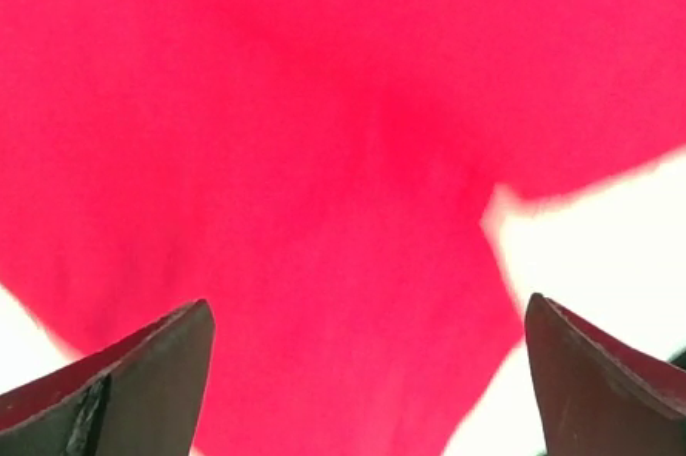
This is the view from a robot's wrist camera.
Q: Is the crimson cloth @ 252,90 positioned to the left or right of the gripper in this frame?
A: Confirmed: left.
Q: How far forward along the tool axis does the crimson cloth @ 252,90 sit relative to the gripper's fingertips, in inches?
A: 5.9 inches forward.
